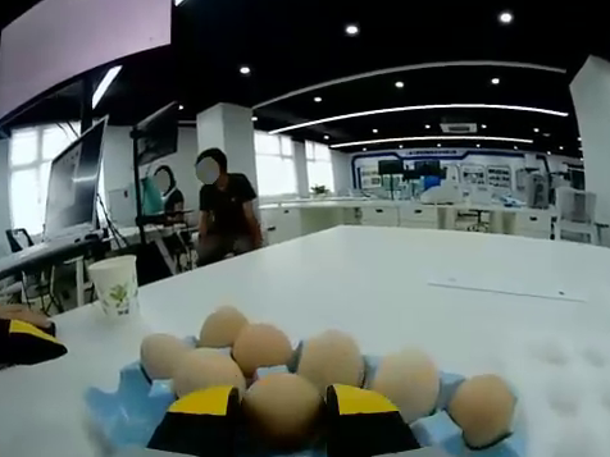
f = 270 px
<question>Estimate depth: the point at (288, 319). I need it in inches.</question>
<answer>11.7 in</answer>
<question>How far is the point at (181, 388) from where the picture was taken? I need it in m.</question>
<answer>0.116 m</answer>
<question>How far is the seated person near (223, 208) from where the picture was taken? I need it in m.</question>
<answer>1.963 m</answer>
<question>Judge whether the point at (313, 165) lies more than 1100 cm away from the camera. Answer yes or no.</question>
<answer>No</answer>
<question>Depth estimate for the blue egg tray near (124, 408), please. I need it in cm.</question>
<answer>11.7 cm</answer>
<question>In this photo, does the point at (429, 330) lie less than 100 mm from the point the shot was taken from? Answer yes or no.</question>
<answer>No</answer>
